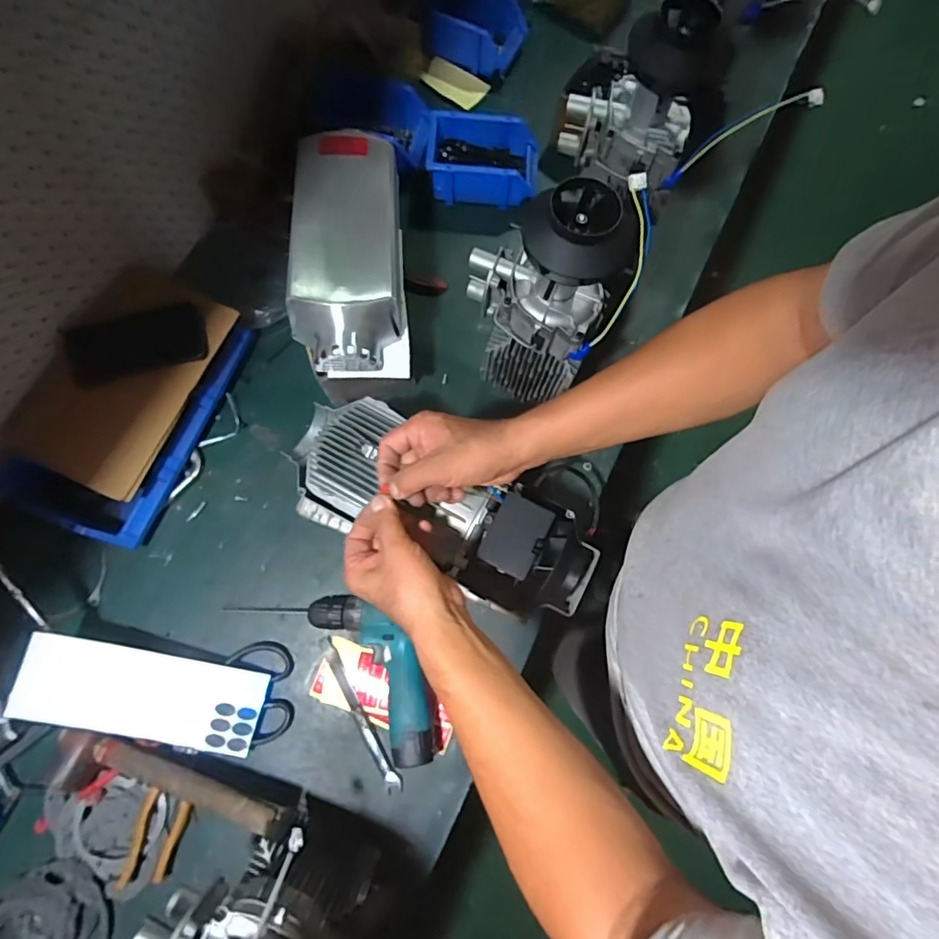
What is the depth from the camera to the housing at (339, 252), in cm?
69.3
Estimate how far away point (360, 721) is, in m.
0.646
